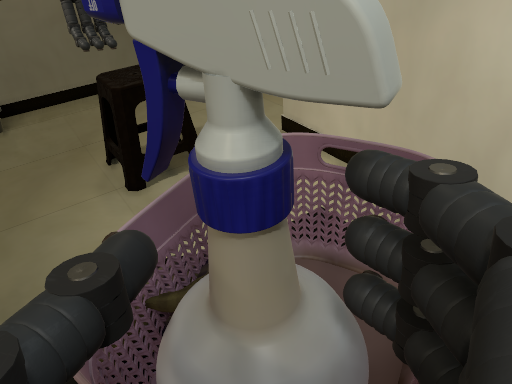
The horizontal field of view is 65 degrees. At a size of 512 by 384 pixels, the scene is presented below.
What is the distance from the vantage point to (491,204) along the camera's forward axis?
0.273 feet

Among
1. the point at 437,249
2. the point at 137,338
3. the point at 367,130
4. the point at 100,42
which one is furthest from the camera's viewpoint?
the point at 367,130

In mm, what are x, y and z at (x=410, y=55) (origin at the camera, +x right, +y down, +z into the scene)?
(561, -495, 1458)

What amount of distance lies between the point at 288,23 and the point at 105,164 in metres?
2.200

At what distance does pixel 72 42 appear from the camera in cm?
286.9

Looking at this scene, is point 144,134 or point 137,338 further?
point 144,134

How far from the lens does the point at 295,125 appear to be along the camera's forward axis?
220.4cm

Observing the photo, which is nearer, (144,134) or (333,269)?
(333,269)

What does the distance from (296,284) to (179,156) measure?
80.86 inches

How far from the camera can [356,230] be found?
12.7cm

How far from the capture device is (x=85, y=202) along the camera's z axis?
6.027 feet

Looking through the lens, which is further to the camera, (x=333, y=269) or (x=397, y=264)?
(x=333, y=269)

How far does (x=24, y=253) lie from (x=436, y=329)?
5.763ft

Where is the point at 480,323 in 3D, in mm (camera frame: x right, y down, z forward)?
(34, 20, 60)

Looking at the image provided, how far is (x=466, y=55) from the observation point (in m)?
1.287

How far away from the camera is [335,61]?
88 mm

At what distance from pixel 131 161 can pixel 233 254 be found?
1.795 metres

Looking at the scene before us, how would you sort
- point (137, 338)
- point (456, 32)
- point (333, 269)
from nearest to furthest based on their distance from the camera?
point (137, 338) → point (333, 269) → point (456, 32)

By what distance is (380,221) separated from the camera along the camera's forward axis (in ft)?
0.414

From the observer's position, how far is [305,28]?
8.8cm

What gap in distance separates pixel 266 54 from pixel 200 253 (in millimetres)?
209

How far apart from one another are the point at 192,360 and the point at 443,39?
1.462 metres

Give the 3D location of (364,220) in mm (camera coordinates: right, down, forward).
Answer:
(35, 9, 128)
